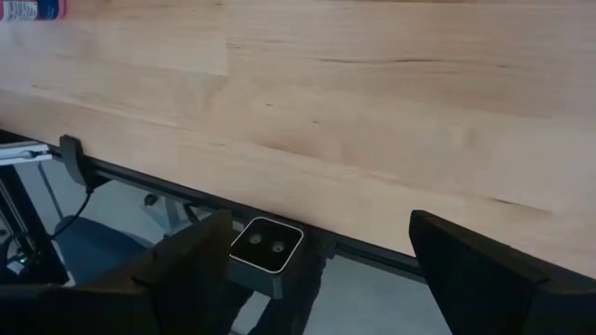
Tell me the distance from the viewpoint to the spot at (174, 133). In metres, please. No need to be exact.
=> 0.25
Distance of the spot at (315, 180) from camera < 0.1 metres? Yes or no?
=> no
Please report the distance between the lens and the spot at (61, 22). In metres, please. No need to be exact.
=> 0.25
